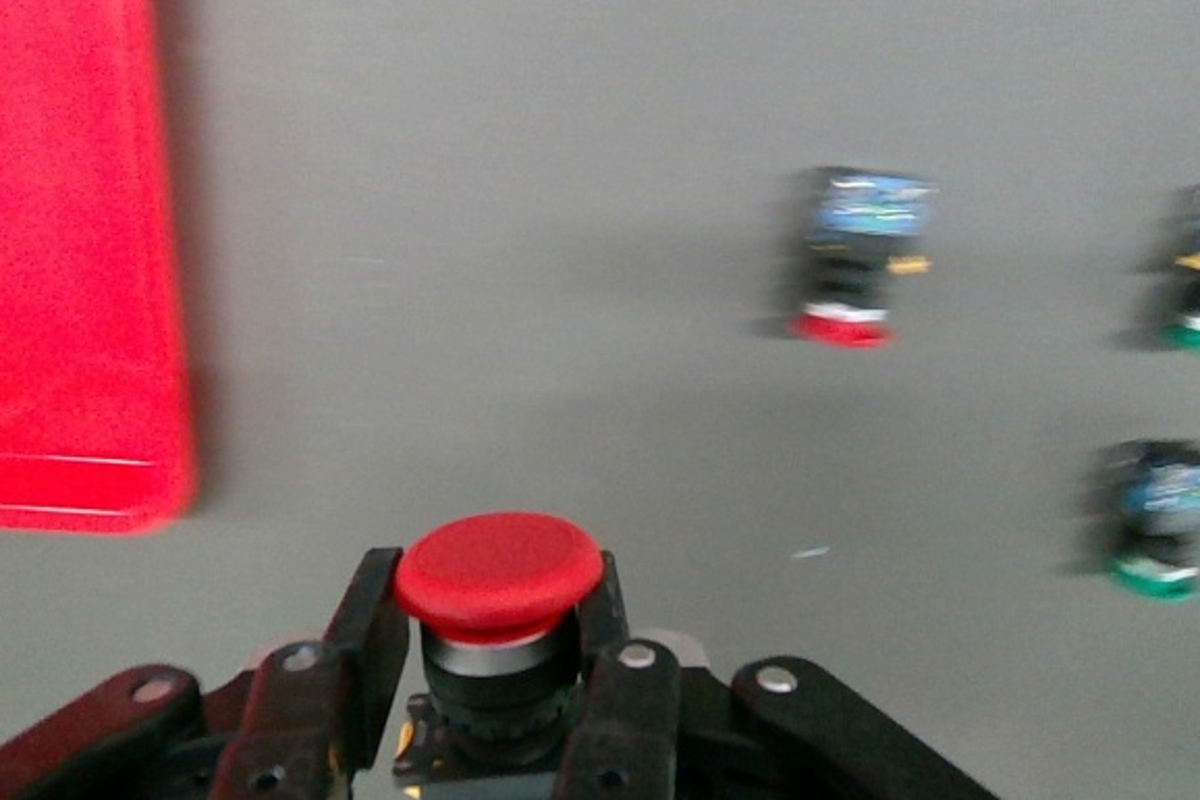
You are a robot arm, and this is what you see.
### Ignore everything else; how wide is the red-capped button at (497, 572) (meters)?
roughly 0.036 m

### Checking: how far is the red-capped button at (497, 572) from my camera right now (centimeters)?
It's 13.8 cm away.

